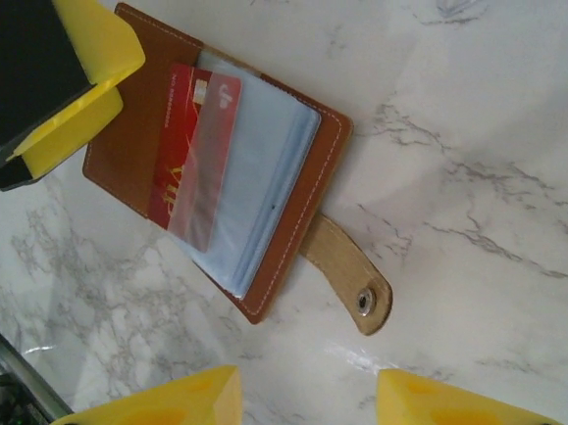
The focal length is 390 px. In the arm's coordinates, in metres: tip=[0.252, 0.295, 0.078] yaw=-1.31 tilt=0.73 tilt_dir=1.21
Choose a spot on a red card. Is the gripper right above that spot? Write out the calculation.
Red card: at (180, 147)
Where the gripper would land: (412, 329)
Offset right in the image ≈ -0.117 m
Offset up in the image ≈ 0.079 m
Image right, in the arm's axes = (cos(yaw), sin(yaw)) = (cos(-1.31), sin(-1.31)) = (0.258, -0.966)
Image up, in the arm's axes = (-sin(yaw), cos(yaw)) = (0.966, 0.258)
Move = offset right × image right + offset up × image up = -0.117 × (0.258, -0.966) + 0.079 × (0.966, 0.258) = (0.046, 0.133) m
New position = tip + move = (0.252, 0.295) + (0.046, 0.133) = (0.298, 0.428) m
Distance to move = √(0.046² + 0.133²) = 0.141 m
Lined up (within 0.02 m)? 0.141 ≥ 0.02, so no
